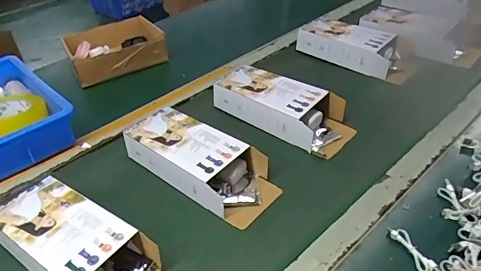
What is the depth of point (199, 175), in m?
0.601
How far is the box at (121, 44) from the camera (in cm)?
98.6
